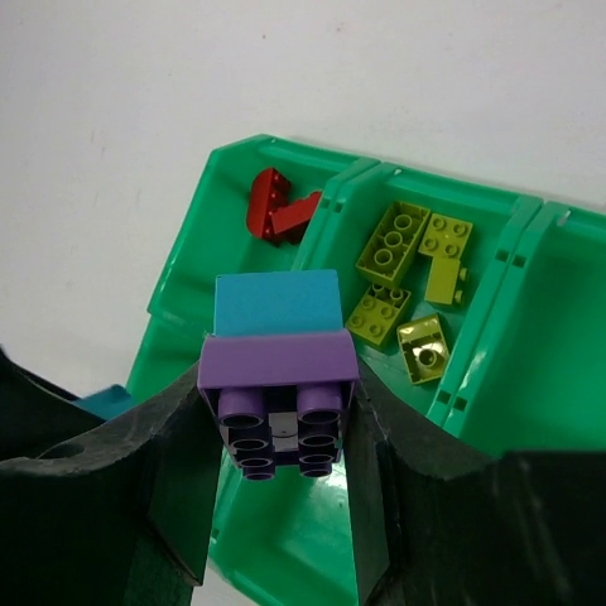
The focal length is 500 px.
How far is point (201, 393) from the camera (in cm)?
10.8
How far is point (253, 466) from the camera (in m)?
0.14
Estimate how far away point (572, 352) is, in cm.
33.1
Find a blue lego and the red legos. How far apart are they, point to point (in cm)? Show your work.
Blue lego: pixel (277, 304), depth ≈ 12.8 cm
Red legos: pixel (274, 206), depth ≈ 42.6 cm
Offset across the image ≈ 8.4 cm
Depth offset = 42.6 - 12.8 = 29.8 cm
Straight-line distance = sqrt(offset across the image^2 + depth offset^2) = sqrt(8.4^2 + 29.8^2) = 31.0 cm
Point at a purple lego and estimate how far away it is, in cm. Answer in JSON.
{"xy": [277, 360], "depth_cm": 10.9}
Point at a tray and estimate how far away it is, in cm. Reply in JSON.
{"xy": [595, 330], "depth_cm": 32.7}
